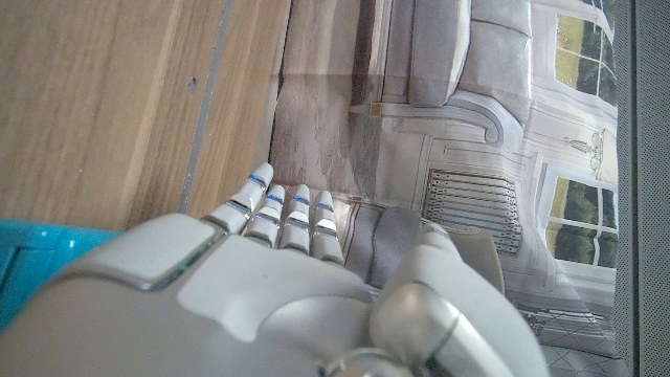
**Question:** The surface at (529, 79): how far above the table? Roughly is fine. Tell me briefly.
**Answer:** Relative to the table, the height of the surface at (529, 79) is 21 in.

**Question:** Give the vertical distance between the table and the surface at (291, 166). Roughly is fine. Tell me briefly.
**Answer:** The surface at (291, 166) is 3 in above the table.

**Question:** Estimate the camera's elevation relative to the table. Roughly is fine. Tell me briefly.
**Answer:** The camera is 5 in above the table.

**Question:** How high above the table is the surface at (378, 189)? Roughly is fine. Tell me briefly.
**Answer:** Measured up from the table, the surface at (378, 189) is at 11 in.

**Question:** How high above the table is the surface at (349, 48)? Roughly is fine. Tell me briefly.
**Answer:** Relative to the table, the height of the surface at (349, 48) is 6 in.

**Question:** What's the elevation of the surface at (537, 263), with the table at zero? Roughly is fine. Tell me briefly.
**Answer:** The surface at (537, 263) is 23 in above the table.

